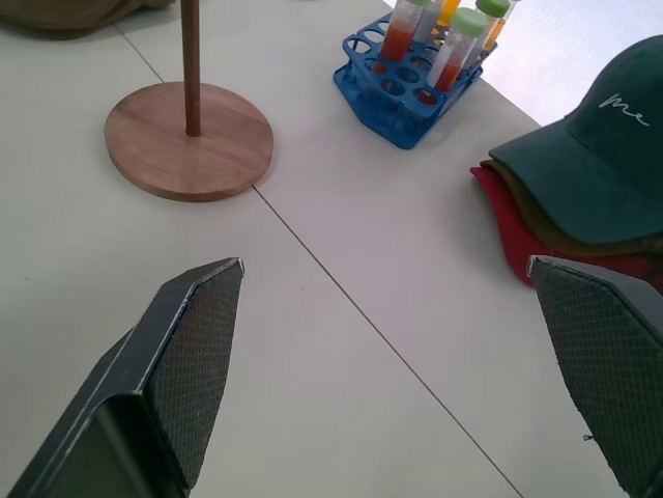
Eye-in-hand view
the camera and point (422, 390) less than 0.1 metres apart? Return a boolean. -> false
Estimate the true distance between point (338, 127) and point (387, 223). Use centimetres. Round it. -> 14 centimetres
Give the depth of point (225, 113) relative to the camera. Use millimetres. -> 392 millimetres
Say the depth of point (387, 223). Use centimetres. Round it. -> 39 centimetres
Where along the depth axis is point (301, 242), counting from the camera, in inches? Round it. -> 14 inches
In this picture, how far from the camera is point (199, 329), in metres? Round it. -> 0.07 metres
